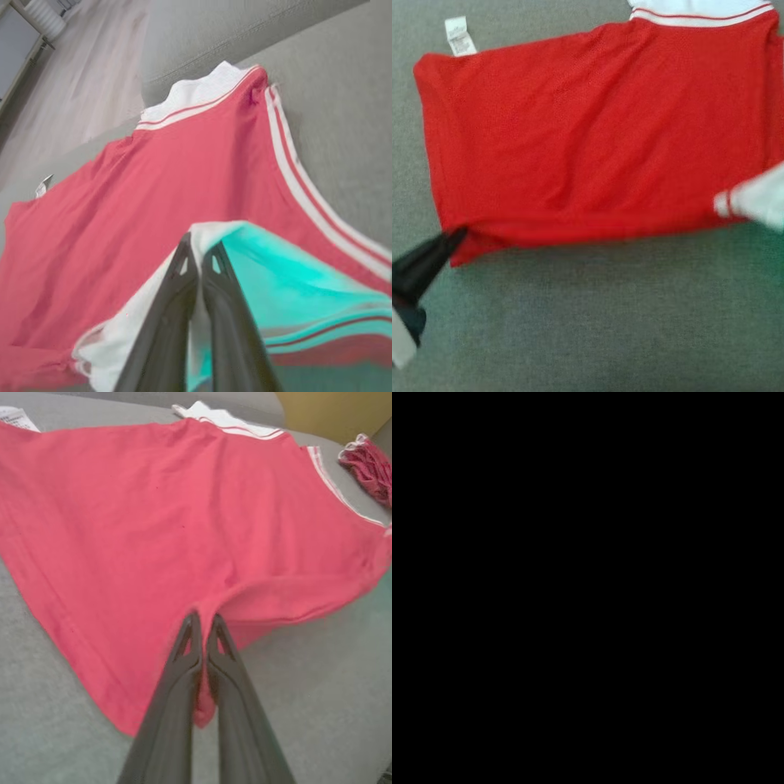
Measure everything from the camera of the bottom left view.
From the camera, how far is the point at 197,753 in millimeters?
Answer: 150mm.
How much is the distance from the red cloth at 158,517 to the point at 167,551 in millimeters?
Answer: 34mm.
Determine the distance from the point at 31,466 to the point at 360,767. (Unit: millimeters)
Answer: 345mm.
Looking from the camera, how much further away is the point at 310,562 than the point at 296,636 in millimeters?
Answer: 47mm.
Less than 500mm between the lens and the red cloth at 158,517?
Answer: Yes.
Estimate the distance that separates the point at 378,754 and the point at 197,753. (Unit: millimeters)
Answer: 171mm.
